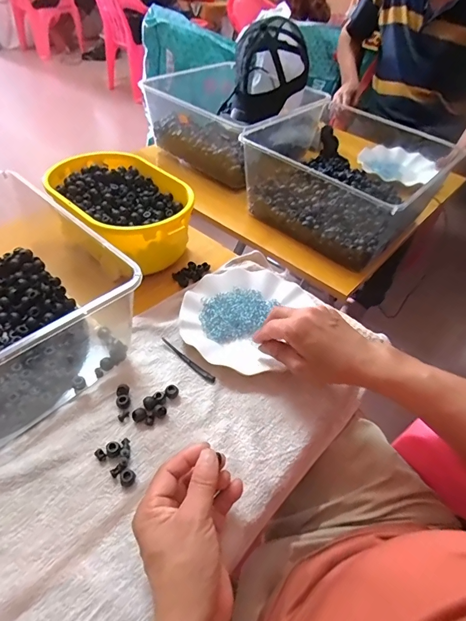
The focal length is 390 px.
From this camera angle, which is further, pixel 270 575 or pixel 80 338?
pixel 80 338

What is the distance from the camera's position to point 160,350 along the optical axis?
50.0cm

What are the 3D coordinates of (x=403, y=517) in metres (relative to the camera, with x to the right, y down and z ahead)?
(0.185, 0.225, 0.423)

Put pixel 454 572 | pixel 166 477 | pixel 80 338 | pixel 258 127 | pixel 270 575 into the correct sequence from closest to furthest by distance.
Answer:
pixel 454 572
pixel 166 477
pixel 270 575
pixel 80 338
pixel 258 127

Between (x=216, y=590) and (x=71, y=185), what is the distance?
0.552 metres

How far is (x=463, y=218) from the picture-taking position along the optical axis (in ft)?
5.861

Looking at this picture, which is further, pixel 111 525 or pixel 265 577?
pixel 265 577

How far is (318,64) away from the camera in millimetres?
1593

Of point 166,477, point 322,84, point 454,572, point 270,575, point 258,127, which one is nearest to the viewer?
point 454,572

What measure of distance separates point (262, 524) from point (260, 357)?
18.4 cm

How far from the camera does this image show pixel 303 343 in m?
0.410

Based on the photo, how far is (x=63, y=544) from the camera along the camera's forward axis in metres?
0.344

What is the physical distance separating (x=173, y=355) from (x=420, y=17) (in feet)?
4.454

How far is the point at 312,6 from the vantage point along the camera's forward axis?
1.753 metres

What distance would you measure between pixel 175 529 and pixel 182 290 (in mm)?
338

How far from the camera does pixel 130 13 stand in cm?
210.9

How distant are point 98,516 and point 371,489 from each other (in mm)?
287

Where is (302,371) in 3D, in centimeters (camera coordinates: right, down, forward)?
(7.6, 6.6, 42.1)

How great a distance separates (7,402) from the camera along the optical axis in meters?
0.423

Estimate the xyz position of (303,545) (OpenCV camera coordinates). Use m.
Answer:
(0.074, 0.245, 0.405)

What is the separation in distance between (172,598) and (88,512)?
0.136m

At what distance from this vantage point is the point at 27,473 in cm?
38.0
